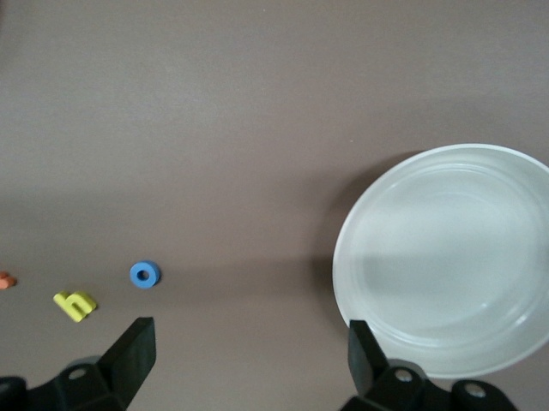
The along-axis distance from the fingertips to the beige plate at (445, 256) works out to 12 centimeters.
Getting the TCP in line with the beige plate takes 16 centimeters to the right and 0 centimeters up.
